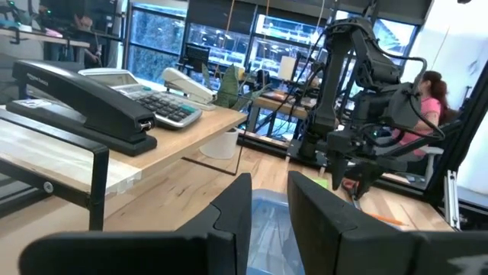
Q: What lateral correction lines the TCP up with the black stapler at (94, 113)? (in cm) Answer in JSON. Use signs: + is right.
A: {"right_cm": -15.0}
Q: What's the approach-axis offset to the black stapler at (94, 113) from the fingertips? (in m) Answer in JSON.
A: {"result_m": 0.122}
